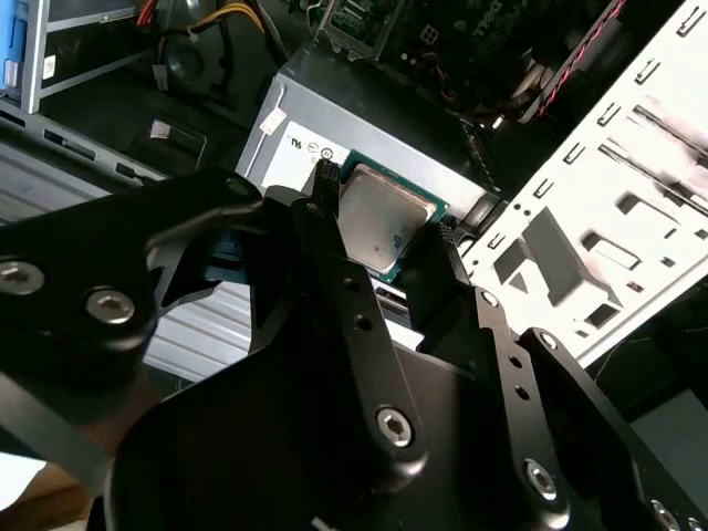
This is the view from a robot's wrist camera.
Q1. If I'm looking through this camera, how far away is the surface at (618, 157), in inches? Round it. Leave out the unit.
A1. 15

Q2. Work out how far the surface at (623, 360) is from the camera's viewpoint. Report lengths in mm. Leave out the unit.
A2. 1661

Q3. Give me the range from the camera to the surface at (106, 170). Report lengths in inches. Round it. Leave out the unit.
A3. 9

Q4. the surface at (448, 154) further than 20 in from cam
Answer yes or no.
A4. no

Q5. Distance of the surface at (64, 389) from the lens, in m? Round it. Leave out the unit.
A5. 0.06

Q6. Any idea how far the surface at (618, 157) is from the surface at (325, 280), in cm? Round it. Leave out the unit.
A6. 38

